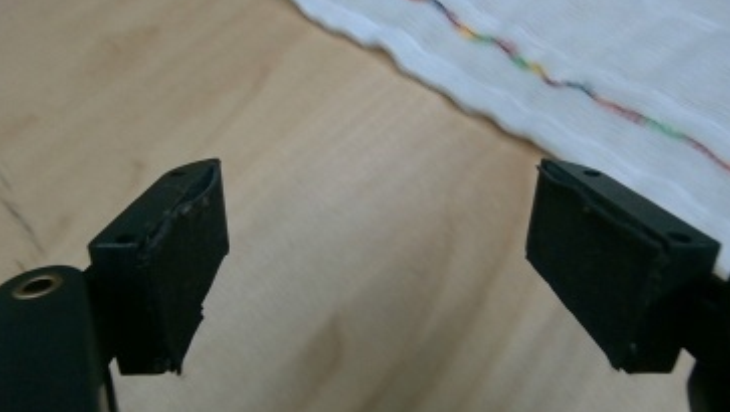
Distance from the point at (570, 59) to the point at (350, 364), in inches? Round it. 6 in
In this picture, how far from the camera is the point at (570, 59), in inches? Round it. Estimated at 7 in.
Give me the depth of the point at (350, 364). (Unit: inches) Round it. Somewhere near 5 in.
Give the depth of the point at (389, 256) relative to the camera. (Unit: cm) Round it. The depth is 14 cm.
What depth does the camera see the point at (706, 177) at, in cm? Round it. That's 15 cm.
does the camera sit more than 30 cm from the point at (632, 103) no
